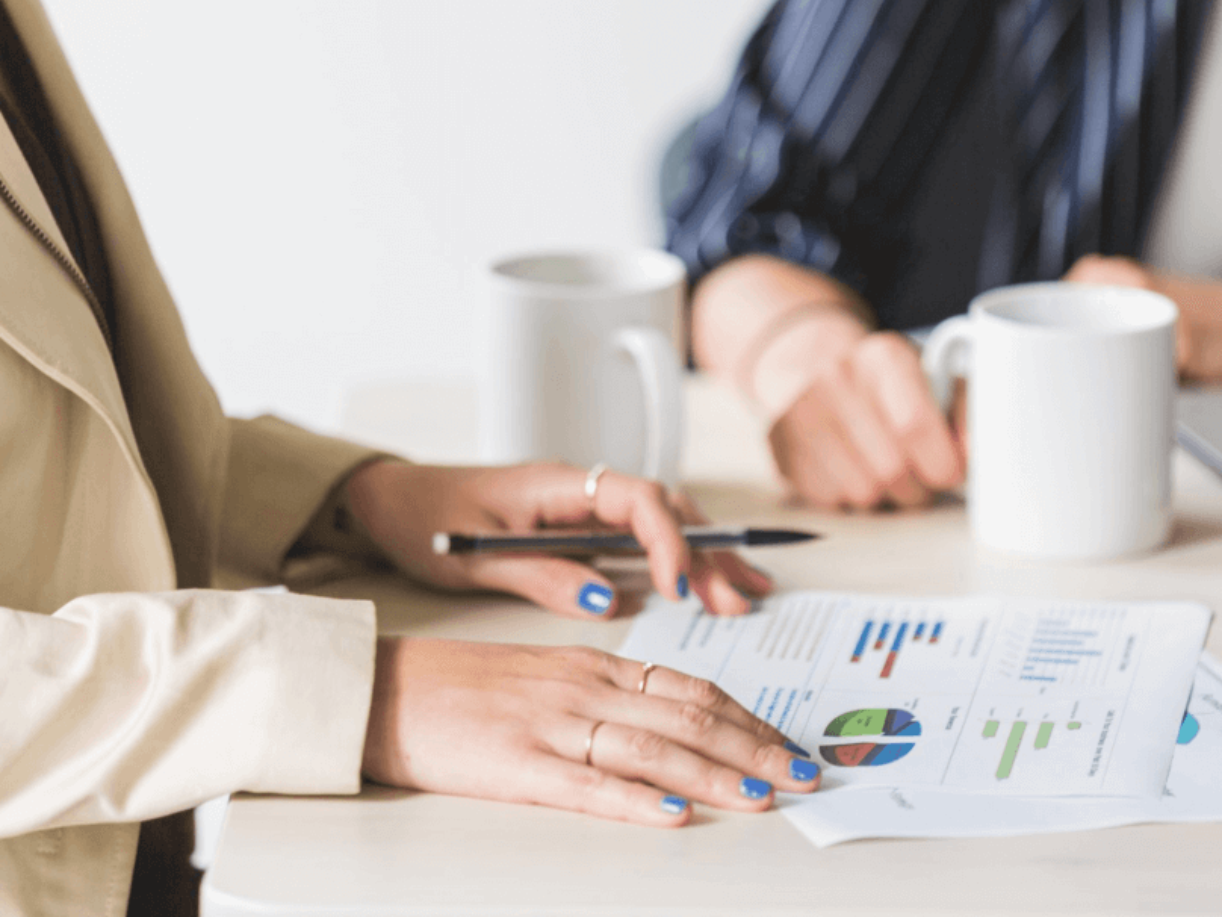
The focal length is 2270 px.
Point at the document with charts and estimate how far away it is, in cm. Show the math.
Location: (955, 684)
Opposite edges: (625, 652), (1181, 708)
Apparent span = √((1181 - 625)² + (708 - 652)²) = 559 px
Real span ≈ 19.6 cm
Distance from the camera = focal length · real span / apparent span = 2270 · 19.6 / 559 = 79.6 cm
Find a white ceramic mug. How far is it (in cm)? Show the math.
Location: (1065, 416)
Opposite edges: (1039, 283), (1092, 556)
Apparent span = √((1092 - 1039)² + (556 - 283)²) = 278 px
Real span ≈ 11.1 cm
Distance from the camera = focal length · real span / apparent span = 2270 · 11.1 / 278 = 90.6 cm
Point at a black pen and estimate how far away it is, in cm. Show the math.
Location: (617, 539)
Opposite edges: (431, 545), (815, 536)
Apparent span = √((815 - 431)² + (545 - 536)²) = 384 px
Real span ≈ 15.0 cm
Distance from the camera = focal length · real span / apparent span = 2270 · 15.0 / 384 = 88.7 cm
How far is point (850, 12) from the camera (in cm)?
131.6
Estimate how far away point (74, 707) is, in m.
0.73
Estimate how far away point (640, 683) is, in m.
0.76
